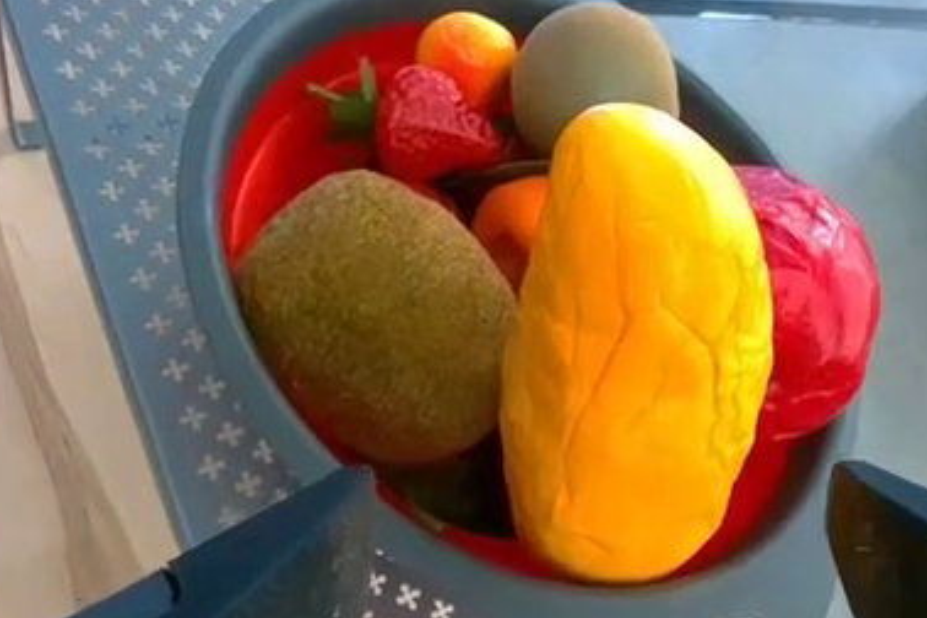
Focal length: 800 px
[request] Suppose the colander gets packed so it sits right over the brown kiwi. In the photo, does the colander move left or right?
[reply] left
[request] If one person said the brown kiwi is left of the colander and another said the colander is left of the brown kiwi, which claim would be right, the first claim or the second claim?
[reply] the first claim
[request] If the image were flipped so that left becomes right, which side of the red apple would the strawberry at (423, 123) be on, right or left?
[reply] right
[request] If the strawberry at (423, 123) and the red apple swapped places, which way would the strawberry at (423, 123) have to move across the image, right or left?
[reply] right
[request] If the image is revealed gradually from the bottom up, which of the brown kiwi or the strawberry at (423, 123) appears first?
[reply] the brown kiwi
